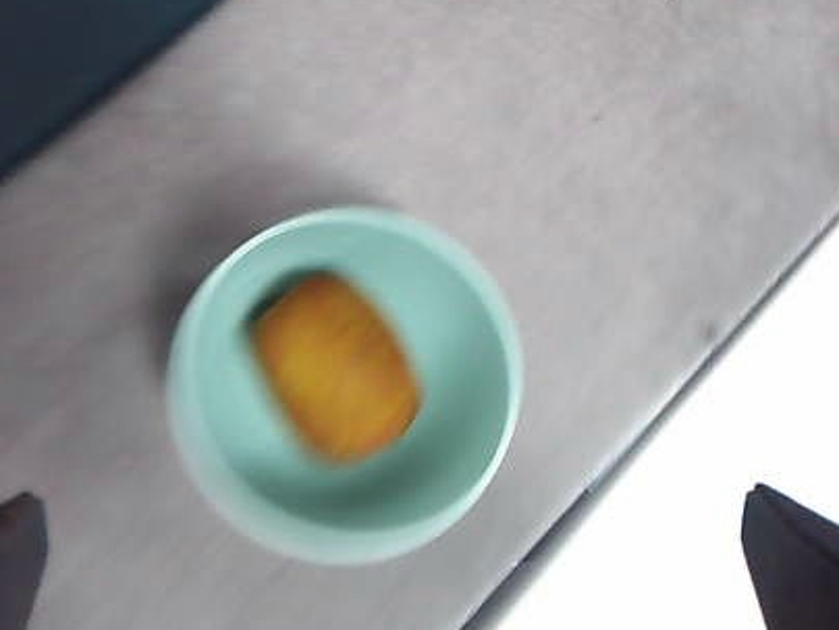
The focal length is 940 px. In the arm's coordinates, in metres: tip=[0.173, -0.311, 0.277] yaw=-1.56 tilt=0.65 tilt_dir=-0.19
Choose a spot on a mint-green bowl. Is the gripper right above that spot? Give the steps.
Mint-green bowl: pixel (370, 510)
Going straight down, the gripper lands at: (307, 541)
Gap right in the image ≈ 0.021 m
Gap up in the image ≈ 0.010 m
Image right, in the arm's axes = (cos(yaw), sin(yaw)) = (cos(-1.56), sin(-1.56)) = (0.011, -1.000)
Image up, in the arm's axes = (-sin(yaw), cos(yaw)) = (1.000, 0.011)
Move = gap right × image right + gap up × image up = 0.021 × (0.011, -1.000) + 0.010 × (1.000, 0.011) = (0.010, -0.021) m
New position = tip + move = (0.173, -0.311) + (0.010, -0.021) = (0.183, -0.332) m
Distance to move = √(0.010² + (-0.021)²) = 0.023 m
Lined up (within 0.02 m)? 0.023 ≥ 0.02, so no
